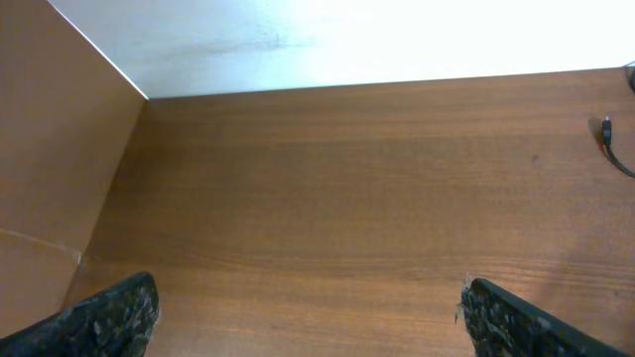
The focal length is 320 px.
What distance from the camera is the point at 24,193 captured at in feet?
1.84

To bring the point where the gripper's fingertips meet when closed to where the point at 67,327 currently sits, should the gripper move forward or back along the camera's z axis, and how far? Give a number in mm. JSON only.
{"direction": "back", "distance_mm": 33}

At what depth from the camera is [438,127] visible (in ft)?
2.10

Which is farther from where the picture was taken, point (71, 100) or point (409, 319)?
point (71, 100)

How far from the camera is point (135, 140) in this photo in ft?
2.58

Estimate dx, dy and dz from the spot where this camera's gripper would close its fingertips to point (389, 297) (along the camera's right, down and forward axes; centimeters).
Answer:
(11.5, 15.6, 42.1)

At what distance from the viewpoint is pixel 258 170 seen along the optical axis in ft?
2.21

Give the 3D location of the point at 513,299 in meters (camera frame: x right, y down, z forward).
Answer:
(0.047, 0.029, 0.078)

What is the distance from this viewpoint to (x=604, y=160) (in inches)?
21.50

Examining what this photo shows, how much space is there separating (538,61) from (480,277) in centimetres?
44.2

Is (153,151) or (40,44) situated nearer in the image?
(40,44)

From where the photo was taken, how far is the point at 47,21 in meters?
0.60

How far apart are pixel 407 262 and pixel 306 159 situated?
28.1 cm

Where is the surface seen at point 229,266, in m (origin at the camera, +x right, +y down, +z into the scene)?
(-0.163, 0.161, 0.592)

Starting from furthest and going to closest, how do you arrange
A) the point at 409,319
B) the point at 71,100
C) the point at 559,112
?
the point at 71,100
the point at 559,112
the point at 409,319

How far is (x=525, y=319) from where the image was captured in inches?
2.82

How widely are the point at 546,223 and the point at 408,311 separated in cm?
26.7

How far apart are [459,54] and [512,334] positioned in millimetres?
664

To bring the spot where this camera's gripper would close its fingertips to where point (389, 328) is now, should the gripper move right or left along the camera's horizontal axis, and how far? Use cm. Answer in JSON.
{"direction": "right", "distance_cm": 11.1}

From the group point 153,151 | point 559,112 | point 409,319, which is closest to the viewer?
point 409,319

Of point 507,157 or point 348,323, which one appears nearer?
point 348,323

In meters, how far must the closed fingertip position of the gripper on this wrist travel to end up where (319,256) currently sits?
0.48

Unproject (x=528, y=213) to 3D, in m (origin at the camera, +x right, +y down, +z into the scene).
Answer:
(0.349, 0.058, 0.531)

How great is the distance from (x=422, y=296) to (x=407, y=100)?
39.3 centimetres

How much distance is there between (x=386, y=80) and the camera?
2.343ft

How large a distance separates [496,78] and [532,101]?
0.08 m

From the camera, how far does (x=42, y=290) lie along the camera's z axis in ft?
1.92
